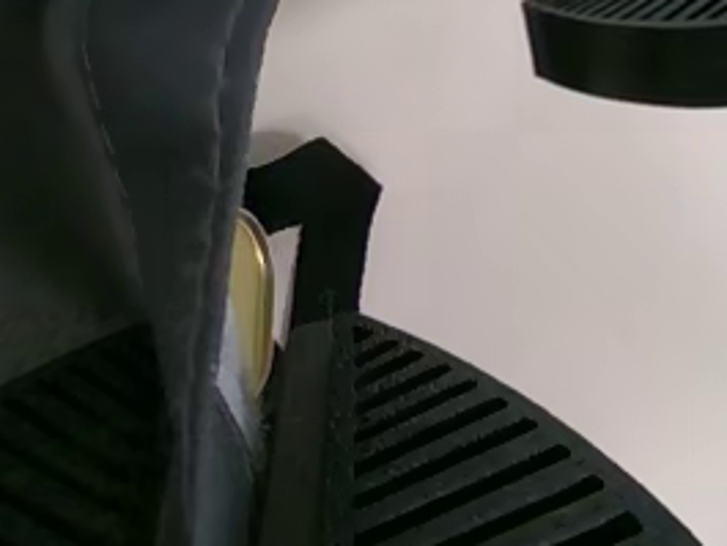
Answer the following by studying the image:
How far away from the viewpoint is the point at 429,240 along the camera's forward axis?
0.355 meters

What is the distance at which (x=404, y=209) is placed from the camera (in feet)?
1.157

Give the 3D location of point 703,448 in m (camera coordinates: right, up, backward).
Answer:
(0.125, -0.064, -0.397)

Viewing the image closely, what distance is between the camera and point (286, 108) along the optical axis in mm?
342

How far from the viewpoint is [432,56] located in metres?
0.371

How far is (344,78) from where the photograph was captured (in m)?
0.351

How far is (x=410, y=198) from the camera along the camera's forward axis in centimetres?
35.5

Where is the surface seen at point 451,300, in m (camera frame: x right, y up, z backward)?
(0.029, -0.009, -0.354)

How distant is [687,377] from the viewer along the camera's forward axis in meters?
0.399

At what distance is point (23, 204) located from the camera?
24.4cm

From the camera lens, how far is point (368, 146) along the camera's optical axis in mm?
353
